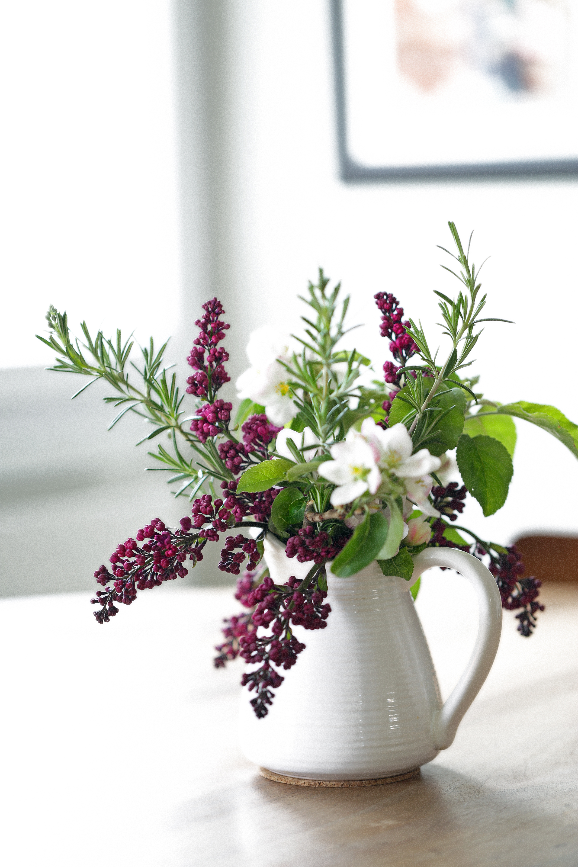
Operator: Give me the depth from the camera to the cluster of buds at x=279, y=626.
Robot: 86.3 centimeters
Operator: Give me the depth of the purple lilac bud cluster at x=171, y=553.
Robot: 90.2 centimeters
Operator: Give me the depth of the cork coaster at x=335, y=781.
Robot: 95.8 centimeters
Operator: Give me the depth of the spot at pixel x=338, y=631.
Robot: 94.3 centimeters
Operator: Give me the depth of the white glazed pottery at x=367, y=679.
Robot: 93.7 centimeters
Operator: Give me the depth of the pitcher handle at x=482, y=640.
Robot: 94.0 centimeters
